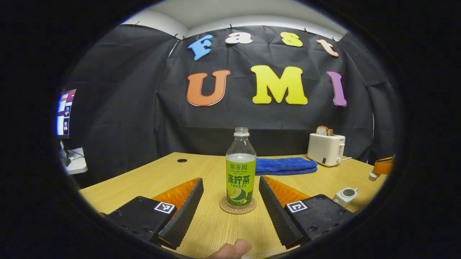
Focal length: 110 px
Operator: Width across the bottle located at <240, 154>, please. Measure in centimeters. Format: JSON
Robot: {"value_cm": 5.1}
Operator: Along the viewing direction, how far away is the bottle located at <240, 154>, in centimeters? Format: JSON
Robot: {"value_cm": 18.3}
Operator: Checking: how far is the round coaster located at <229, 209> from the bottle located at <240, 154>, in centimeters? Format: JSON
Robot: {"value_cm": 15.4}
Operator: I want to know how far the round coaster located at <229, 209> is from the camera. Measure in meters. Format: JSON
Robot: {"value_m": 0.196}
